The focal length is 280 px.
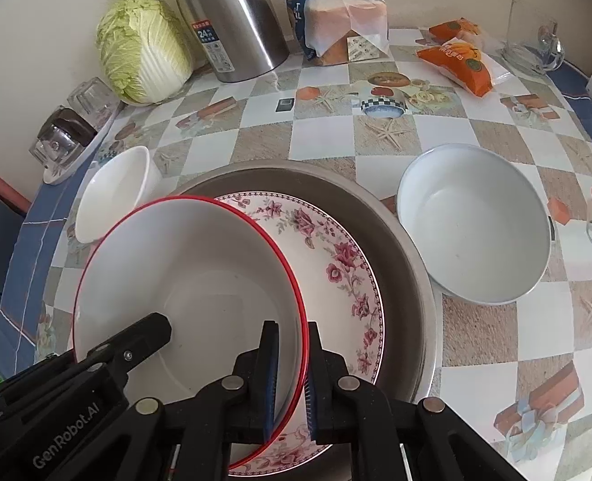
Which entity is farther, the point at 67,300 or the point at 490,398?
the point at 67,300

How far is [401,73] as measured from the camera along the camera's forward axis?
0.295 m

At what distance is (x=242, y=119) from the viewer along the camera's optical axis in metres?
0.316

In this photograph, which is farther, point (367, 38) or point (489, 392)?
point (367, 38)

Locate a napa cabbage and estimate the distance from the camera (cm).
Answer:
(141,46), 28.5 cm

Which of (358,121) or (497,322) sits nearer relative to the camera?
(497,322)

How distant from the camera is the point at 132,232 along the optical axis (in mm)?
118

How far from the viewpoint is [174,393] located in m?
0.131

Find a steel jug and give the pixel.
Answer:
(226, 10)

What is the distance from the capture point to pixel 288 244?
18.6 centimetres

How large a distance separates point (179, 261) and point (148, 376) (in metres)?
0.070

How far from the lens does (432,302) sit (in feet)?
0.415

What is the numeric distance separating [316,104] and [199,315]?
0.862 feet

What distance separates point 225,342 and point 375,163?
198 millimetres

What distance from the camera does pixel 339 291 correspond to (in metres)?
0.164

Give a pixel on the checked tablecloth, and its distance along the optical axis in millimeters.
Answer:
[371, 141], 257 millimeters

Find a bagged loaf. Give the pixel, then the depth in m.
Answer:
(344, 24), 0.258 m

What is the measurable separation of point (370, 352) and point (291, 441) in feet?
0.225

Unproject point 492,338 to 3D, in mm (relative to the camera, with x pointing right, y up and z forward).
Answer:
(146, -69, 157)

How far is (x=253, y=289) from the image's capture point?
14.9 cm

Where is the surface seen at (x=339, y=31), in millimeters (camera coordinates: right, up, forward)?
(56, 259, 268)
